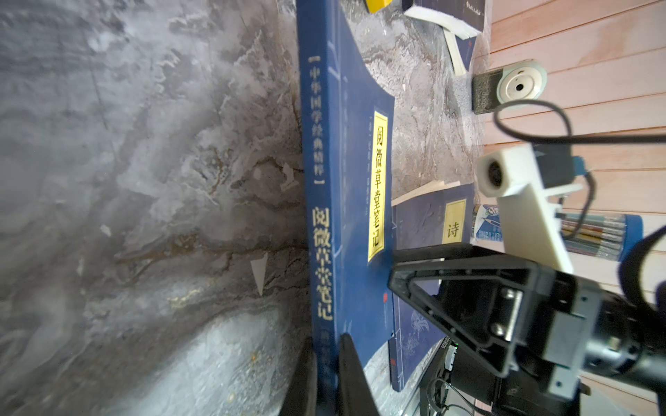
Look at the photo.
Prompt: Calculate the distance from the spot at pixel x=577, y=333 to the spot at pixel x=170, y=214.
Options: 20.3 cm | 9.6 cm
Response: 20.3 cm

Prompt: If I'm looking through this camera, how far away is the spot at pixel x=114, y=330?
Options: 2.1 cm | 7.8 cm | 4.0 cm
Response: 7.8 cm

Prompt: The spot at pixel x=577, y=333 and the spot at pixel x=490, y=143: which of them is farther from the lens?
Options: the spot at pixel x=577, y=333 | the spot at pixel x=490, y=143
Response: the spot at pixel x=490, y=143

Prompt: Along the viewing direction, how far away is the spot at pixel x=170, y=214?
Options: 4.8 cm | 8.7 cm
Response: 8.7 cm

